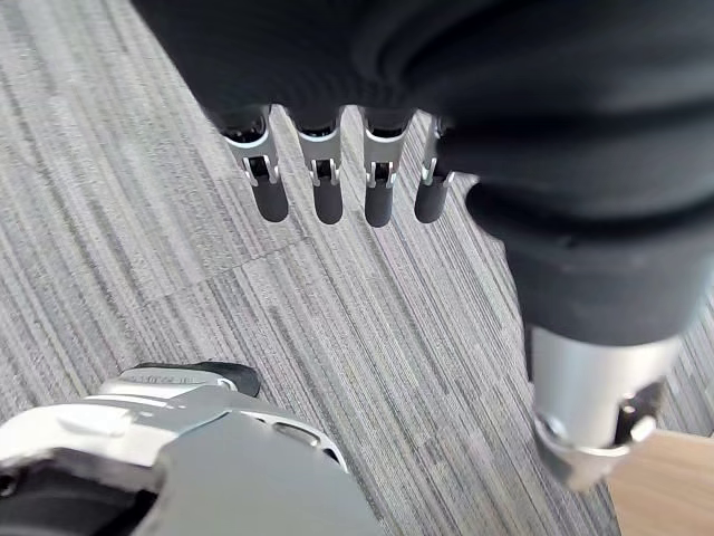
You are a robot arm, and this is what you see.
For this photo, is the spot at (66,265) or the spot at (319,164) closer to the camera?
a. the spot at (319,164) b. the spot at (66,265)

a

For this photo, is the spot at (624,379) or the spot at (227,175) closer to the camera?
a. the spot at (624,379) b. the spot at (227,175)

a

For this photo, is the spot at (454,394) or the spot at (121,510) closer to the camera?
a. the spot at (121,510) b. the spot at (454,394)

a

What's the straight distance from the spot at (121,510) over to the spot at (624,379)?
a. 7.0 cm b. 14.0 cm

b

